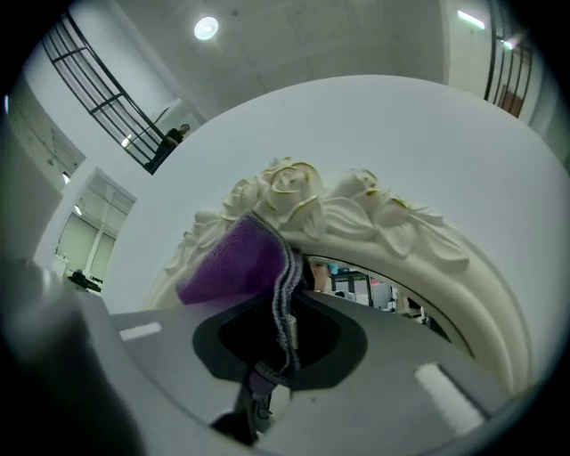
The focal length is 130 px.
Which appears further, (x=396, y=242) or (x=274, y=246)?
(x=274, y=246)

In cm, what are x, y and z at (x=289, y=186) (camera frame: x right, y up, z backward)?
(0.4, 2.9, -10.4)

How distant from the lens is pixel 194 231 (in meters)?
0.142

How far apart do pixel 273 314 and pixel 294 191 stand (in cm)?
9.3

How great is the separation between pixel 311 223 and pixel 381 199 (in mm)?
52

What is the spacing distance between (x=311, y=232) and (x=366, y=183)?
53 mm

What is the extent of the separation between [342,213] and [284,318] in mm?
86

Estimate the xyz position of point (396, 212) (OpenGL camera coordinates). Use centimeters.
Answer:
(7.4, 0.7, -7.4)

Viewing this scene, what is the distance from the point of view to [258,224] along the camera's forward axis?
108mm

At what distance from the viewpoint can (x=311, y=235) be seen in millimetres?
101

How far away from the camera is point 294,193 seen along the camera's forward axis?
0.102 meters

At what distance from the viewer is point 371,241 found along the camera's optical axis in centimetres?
8.1

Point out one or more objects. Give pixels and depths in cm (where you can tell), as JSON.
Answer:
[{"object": "vanity mirror", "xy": [365, 288]}, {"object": "white roses", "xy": [289, 187], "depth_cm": 10.4}, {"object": "white wall", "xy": [419, 134]}, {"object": "purple cloth", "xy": [234, 263], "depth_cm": 10.3}]

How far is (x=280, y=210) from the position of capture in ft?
0.358

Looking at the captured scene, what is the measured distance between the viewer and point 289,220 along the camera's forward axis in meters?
0.106

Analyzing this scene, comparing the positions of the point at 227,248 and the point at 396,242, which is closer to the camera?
the point at 396,242

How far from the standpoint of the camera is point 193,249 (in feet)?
0.455

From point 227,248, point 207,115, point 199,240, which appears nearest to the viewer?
point 227,248
